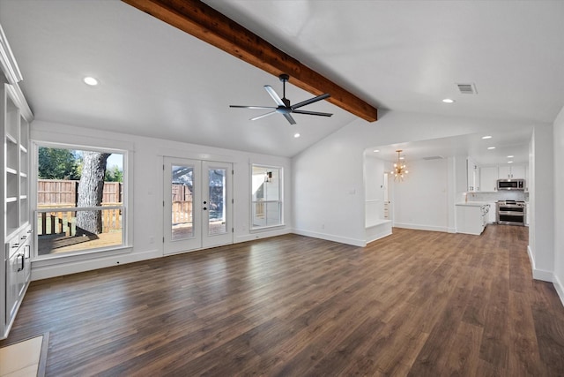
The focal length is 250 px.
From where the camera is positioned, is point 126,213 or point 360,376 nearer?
point 360,376

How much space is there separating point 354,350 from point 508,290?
265 cm

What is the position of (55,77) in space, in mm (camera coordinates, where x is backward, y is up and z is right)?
(-2982, 1328, -2713)

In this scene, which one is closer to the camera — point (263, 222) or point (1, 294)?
point (1, 294)

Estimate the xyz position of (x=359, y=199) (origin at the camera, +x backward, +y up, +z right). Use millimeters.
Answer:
(-5898, -250, 1844)

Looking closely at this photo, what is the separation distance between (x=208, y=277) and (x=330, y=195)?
3803mm

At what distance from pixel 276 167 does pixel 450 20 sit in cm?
566

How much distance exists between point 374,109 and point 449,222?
4676mm

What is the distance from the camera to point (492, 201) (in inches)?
380

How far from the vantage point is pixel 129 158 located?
466 cm

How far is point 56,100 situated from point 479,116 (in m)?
6.47

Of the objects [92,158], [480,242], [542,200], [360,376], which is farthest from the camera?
[480,242]

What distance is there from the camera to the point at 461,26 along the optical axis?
75.3 inches

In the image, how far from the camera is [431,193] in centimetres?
805

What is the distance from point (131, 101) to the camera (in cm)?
366

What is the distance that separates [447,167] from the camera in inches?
305

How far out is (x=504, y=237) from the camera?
6820 millimetres

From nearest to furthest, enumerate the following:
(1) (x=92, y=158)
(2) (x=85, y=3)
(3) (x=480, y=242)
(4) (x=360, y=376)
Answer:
(4) (x=360, y=376) < (2) (x=85, y=3) < (1) (x=92, y=158) < (3) (x=480, y=242)

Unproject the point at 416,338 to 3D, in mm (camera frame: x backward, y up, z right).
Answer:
(-2252, -1352, 1213)

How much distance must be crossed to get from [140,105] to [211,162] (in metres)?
2.25

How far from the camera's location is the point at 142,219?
189 inches

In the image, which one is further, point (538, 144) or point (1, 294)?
point (538, 144)

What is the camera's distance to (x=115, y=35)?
8.24 feet
